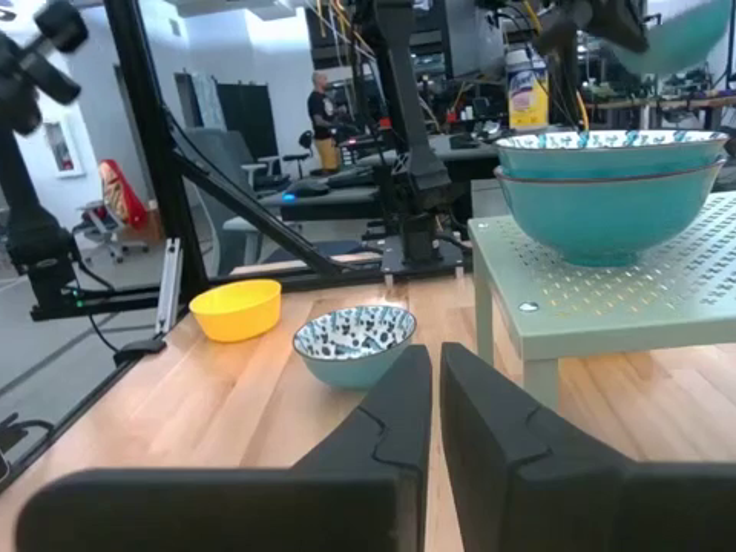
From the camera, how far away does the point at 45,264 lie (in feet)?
2.617

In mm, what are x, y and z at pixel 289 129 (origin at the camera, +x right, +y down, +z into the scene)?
(-908, -1698, 5812)

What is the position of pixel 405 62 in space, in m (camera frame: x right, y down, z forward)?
(0.053, -0.300, 0.694)

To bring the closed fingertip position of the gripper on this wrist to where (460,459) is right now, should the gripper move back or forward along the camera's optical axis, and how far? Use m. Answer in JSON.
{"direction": "back", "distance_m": 0.026}

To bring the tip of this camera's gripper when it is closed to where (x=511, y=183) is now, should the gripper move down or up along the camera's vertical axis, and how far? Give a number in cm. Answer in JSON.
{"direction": "up", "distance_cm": 6.9}

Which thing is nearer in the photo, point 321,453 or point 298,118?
point 321,453

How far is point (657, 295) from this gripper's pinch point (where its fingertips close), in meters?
0.172

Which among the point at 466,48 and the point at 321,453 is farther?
the point at 466,48

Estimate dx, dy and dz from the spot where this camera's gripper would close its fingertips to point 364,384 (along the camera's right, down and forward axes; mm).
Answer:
(-18, 78, 337)

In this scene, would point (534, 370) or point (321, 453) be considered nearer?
point (321, 453)

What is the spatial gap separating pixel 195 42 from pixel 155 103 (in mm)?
5399

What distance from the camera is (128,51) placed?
0.693 m

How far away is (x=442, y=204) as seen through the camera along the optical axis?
2.452 ft

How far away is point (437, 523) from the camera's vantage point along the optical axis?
1.026 feet

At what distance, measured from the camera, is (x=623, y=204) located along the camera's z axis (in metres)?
0.230

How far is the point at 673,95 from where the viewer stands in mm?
4822

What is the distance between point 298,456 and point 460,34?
102.9 cm

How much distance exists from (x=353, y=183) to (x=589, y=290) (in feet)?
3.640

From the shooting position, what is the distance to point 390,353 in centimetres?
43.2

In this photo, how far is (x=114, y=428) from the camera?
18.93 inches

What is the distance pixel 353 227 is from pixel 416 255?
49.2 centimetres

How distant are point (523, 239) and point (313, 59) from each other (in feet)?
18.143

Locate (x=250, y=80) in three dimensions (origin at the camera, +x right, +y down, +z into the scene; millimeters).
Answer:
(-1293, -2167, 5563)

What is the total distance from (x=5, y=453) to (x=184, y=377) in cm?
16.7

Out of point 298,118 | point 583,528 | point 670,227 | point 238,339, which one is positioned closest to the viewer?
point 583,528

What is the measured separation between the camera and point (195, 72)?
544.2 cm

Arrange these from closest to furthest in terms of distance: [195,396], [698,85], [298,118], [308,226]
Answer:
[195,396], [308,226], [698,85], [298,118]
